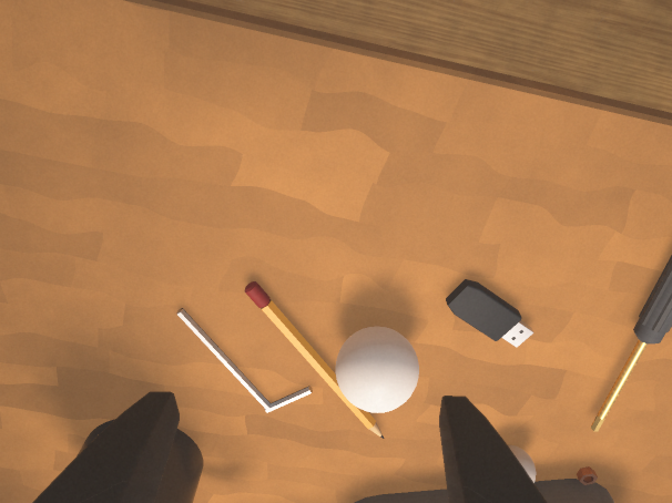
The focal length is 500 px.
How much reach is still needed along the approach axis to get level with the pencil seen at (306, 350), in centimetres? A rough figure will do.
=> 9 centimeters
What is the fingertip distance to the screwdriver seen at (664, 304), in centimetres? A rough figure will do.
=> 19 centimeters
How far does the hand have to reach forward to get level with the nut seen at (587, 475), in centimetres? A rough figure will do.
=> 9 centimeters
How far is the plug seen at (488, 312) from the end of the gripper fingers, in centimetres? A rough figure will do.
=> 13 centimeters
What's the remaining forward stroke to the ball seen at (377, 369), in centimetres? A rough figure will do.
=> 6 centimeters
Does the hex key seen at (236, 370) appear on the right-hand side relative to the gripper? (yes/no)
=> No
